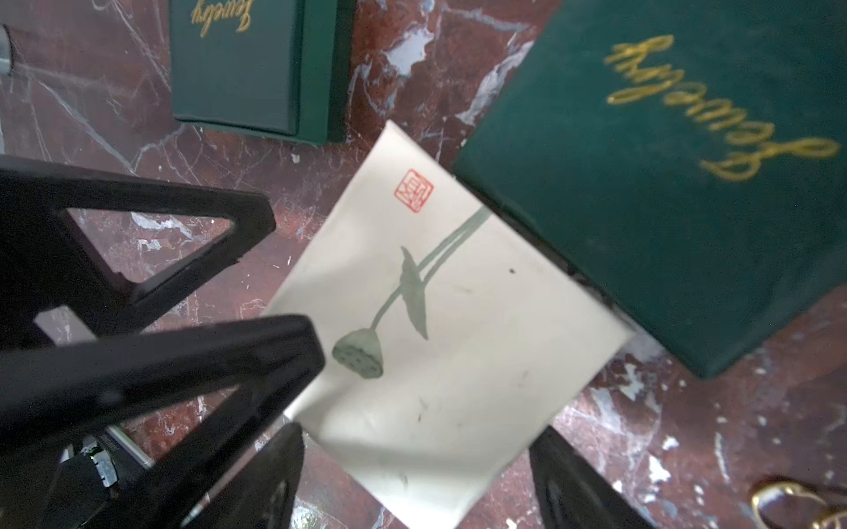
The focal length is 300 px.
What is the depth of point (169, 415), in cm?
27.0
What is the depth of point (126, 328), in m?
0.117
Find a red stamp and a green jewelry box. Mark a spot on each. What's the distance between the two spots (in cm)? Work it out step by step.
Red stamp: pixel (416, 188), depth ~ 8.5 cm
Green jewelry box: pixel (260, 56), depth ~ 11.9 cm
Offset across the image ~ 8.5 cm
Depth offset = 11.9 - 8.5 = 3.4 cm
Distance = sqrt(offset across the image**2 + depth offset**2) = sqrt(8.5**2 + 3.4**2) = 9.2 cm
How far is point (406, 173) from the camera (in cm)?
8.5
